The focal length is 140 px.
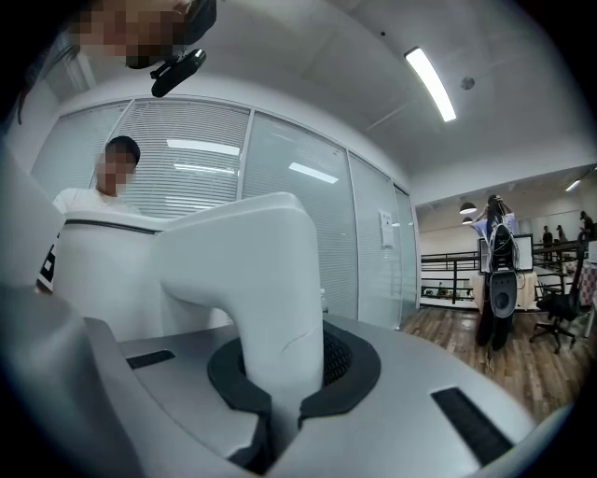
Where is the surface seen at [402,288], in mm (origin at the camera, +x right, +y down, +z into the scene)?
(1605, 771, 1853)

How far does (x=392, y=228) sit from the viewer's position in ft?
5.775

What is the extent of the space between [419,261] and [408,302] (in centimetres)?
87.5

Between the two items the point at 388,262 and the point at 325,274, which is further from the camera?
the point at 388,262

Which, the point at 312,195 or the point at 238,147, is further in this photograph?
the point at 312,195

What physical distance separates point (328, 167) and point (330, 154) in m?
0.187

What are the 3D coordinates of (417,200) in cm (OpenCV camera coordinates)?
(241.7, -81.3, 234.6)

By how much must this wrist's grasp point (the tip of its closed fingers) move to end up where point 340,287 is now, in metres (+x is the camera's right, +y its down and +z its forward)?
(0.357, 0.360, 1.062)

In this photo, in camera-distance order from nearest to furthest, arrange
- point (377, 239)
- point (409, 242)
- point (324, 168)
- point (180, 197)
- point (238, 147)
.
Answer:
point (180, 197) → point (238, 147) → point (324, 168) → point (377, 239) → point (409, 242)

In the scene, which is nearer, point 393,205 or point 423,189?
point 393,205

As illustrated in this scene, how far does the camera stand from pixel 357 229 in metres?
1.344

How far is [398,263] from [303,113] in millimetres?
2281

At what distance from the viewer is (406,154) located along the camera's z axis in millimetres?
2458

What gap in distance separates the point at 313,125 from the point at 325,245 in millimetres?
1238

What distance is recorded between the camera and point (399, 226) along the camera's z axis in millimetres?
1923

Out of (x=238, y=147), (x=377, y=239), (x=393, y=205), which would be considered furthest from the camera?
(x=393, y=205)

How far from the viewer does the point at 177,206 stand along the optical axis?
64.3 centimetres

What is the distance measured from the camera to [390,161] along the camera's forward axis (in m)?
2.073

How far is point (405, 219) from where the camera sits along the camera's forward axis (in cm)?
210.1

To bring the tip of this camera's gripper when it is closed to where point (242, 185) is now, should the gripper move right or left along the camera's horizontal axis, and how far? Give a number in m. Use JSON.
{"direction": "left", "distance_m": 0.363}

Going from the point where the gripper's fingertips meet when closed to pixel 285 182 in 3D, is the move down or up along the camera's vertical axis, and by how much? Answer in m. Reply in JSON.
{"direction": "up", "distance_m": 0.478}

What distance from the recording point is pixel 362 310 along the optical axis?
4.272 feet

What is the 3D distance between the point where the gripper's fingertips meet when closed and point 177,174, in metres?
1.009

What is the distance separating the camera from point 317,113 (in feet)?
4.237

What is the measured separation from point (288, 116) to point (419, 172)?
2.899 m

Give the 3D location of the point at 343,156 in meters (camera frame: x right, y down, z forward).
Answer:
(0.487, -0.928, 1.395)

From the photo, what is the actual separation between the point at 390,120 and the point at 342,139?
1.566m
